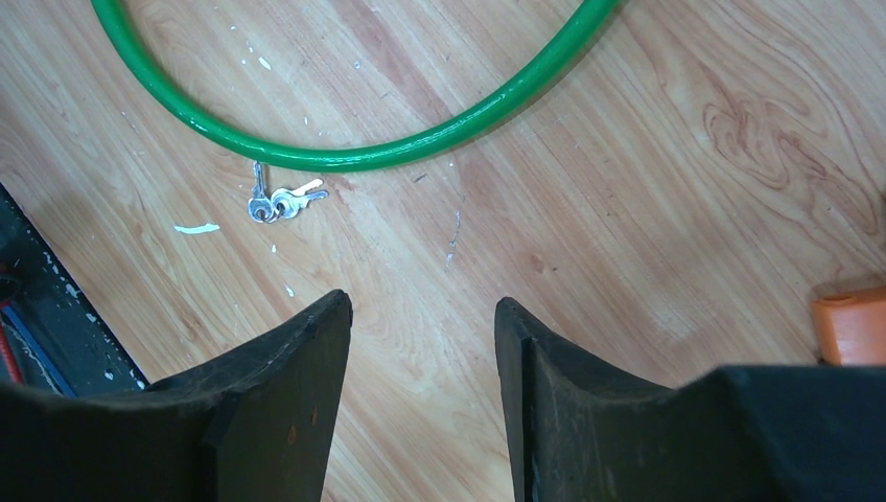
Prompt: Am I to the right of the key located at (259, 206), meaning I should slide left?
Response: yes

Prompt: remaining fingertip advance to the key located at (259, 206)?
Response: 9.7cm

